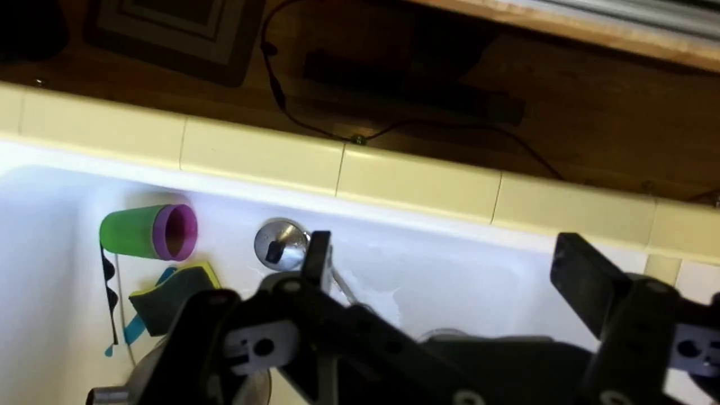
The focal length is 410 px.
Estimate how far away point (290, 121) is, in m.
1.409
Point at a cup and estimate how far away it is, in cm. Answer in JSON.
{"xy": [132, 232], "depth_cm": 56.2}
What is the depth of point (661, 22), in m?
0.370
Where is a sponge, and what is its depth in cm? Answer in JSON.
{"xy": [169, 297], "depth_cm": 60.4}
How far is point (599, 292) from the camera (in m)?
0.128
